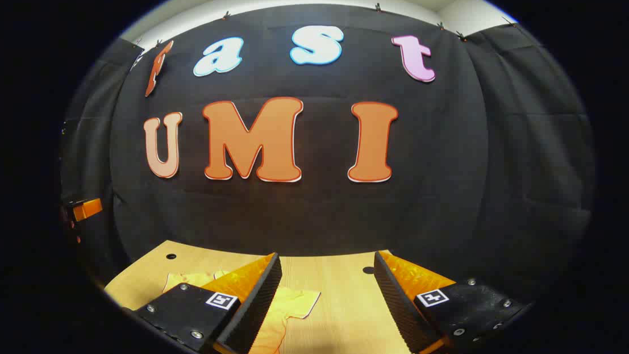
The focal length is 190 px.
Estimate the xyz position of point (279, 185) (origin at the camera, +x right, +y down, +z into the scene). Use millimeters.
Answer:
(-119, 33, 618)

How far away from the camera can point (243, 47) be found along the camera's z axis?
0.488 m

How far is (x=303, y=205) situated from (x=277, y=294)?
365 mm

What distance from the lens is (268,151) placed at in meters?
0.586

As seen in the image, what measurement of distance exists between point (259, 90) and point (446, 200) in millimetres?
813

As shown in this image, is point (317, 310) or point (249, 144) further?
point (249, 144)

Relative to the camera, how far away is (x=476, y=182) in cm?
44.4

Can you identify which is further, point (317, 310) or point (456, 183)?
point (456, 183)

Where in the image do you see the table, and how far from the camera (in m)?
(339, 312), 0.358 m

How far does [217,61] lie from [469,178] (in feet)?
3.492

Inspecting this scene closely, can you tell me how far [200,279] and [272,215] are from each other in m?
0.411

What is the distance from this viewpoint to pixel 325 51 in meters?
0.508

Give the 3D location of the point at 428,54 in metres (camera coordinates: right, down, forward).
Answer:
(0.484, -0.606, 0.490)

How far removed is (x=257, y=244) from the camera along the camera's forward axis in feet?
2.245

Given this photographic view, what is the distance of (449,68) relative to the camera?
49.2 cm

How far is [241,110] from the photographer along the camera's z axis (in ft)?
1.806

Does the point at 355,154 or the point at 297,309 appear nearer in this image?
the point at 297,309

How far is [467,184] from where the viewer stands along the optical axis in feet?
1.561
